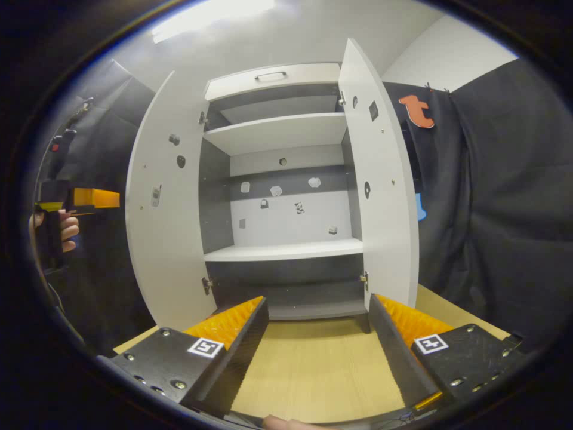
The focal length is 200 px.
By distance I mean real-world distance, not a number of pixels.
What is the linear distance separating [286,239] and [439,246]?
0.55 metres

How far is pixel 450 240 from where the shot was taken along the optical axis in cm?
49.9

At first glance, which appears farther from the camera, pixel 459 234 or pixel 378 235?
pixel 459 234

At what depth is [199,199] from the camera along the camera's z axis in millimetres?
418

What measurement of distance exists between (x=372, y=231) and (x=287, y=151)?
1.271 ft

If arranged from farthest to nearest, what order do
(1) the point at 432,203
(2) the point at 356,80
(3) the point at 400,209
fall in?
(1) the point at 432,203 → (2) the point at 356,80 → (3) the point at 400,209

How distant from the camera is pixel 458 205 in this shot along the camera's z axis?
47.7cm

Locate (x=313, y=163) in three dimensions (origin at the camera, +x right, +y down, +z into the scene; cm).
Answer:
(7.5, -17.1, 54.2)

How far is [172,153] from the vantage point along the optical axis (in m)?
0.31

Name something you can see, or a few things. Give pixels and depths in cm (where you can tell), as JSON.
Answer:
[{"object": "shoe cabinet", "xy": [283, 131], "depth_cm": 44.4}, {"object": "wooden table", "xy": [316, 370]}]

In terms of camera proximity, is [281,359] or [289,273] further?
[289,273]

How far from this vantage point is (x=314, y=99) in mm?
444

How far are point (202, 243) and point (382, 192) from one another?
39.0cm

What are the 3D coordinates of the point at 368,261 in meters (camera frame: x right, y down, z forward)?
(0.148, 0.098, 0.316)

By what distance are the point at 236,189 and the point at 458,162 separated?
2.567 feet

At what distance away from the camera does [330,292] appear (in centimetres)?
46.3

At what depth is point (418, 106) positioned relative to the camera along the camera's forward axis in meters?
0.50

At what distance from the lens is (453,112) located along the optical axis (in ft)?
1.46
